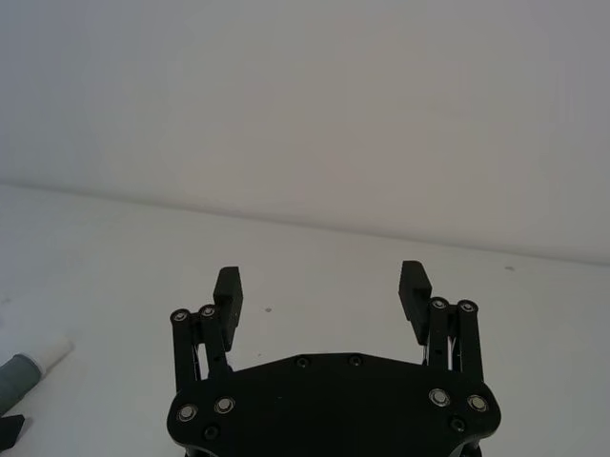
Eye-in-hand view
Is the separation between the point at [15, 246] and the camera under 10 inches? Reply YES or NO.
NO
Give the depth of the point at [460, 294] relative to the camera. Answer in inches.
The point at [460, 294] appears at a camera distance of 15.0 inches.
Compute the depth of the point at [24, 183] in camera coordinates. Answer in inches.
From where the picture was taken, the point at [24, 183] is about 22.1 inches away.
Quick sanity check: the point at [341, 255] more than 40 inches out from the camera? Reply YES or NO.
NO
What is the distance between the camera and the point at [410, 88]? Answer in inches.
Measured from the camera, the point at [410, 88] is 15.0 inches away.
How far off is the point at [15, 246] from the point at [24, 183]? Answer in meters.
The distance separating the point at [24, 183] and the point at [15, 246] is roughly 0.193 meters.
